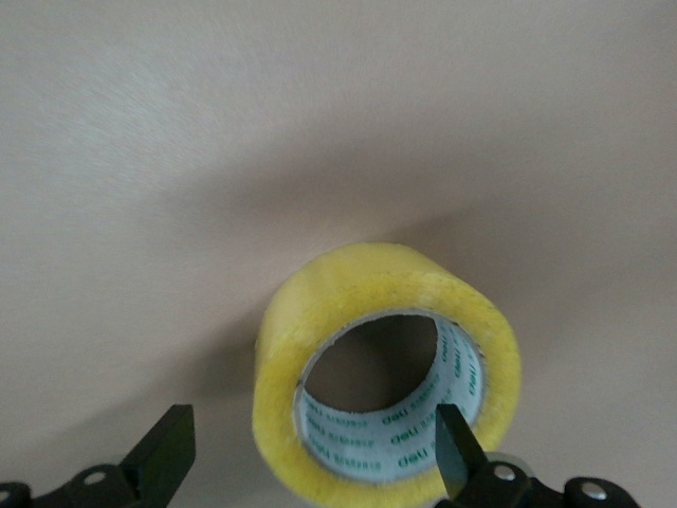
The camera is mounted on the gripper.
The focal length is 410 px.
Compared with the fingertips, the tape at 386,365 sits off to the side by 3.3 cm right.
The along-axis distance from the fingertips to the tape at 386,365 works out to 4.9 cm.
